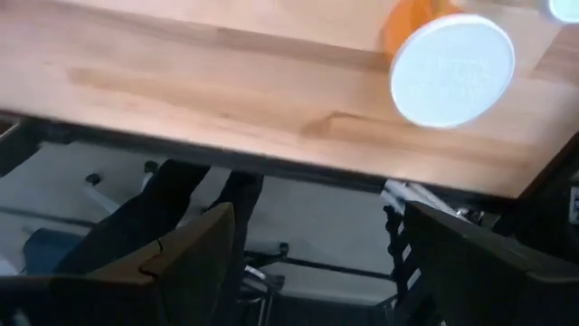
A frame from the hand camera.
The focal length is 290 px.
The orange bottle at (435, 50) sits 4 inches from the camera.
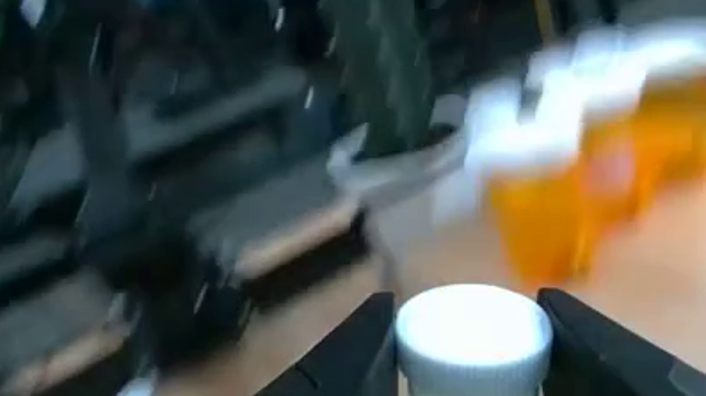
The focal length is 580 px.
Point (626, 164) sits 10 inches from the camera.
